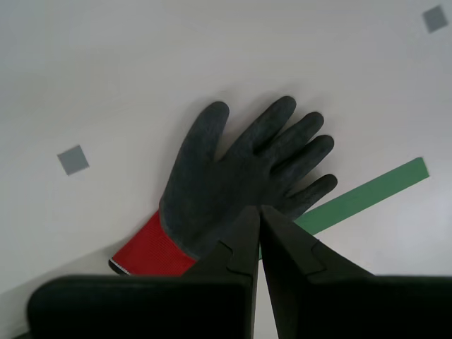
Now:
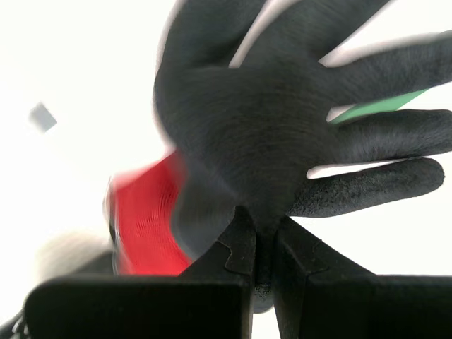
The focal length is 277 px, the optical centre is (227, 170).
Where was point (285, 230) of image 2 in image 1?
on the gripper
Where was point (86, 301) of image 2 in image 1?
on the gripper
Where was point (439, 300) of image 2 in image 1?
on the gripper
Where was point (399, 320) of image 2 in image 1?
on the gripper
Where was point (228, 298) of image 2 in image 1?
on the gripper
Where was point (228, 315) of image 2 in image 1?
on the gripper
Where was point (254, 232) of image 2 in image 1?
on the gripper
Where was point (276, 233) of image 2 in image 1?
on the gripper
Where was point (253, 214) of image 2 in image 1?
on the gripper
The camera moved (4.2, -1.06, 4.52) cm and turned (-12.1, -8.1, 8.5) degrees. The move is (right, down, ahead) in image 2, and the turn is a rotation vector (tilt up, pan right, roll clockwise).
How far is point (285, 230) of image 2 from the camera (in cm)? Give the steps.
In image 1: it moves with the camera, so can't triangulate
Depth by eye ≈ 8.0 cm
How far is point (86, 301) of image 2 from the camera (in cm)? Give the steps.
In image 1: it moves with the camera, so can't triangulate
Depth by eye ≈ 3.4 cm
